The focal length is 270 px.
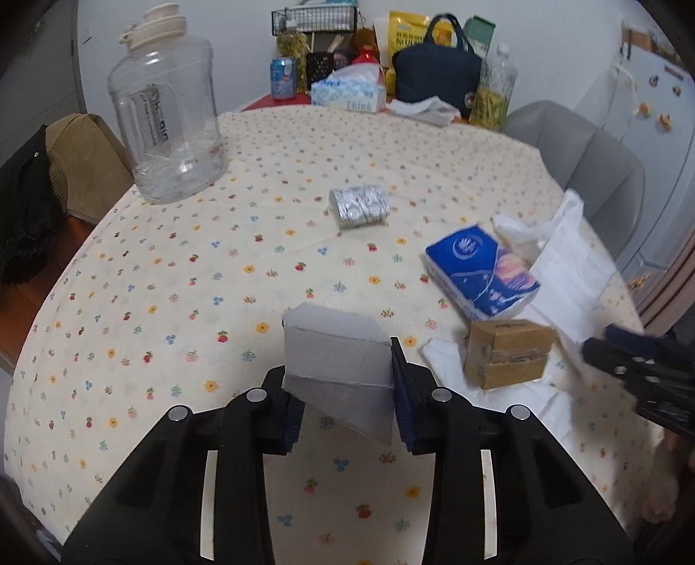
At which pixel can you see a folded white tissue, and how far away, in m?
(334, 361), 0.087 m

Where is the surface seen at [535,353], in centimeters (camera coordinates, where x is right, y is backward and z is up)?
(10.3, -11.5, -4.1)

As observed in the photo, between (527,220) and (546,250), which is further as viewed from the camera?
(527,220)

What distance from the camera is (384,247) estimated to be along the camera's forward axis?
0.205 metres

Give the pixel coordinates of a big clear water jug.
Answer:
(167,117)

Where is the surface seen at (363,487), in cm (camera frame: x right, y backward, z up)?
(0.8, -9.9, -10.1)

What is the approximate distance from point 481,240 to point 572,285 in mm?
97

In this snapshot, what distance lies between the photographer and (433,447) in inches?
2.55

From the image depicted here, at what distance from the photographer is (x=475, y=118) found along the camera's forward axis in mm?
492

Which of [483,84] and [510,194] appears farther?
[483,84]

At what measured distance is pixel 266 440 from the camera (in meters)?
0.065

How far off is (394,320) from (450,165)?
0.260 meters

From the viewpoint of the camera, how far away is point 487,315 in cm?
14.2

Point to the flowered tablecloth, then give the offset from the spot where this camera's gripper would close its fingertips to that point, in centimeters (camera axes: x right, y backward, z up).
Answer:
[173, 277], offset (-13.2, -4.3, 3.5)

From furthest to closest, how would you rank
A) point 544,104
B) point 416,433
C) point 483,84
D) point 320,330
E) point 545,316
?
point 544,104 > point 483,84 > point 545,316 > point 320,330 > point 416,433

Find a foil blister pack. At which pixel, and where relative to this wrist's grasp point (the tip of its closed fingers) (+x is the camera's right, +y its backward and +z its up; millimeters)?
[360, 207], offset (10, -72, 90)

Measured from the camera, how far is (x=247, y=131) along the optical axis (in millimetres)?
377

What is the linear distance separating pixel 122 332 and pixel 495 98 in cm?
71.8

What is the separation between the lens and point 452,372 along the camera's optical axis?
141mm

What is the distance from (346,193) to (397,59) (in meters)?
0.573

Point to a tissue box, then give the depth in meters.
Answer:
[347,94], 0.423 meters

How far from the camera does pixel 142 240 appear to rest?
0.200m
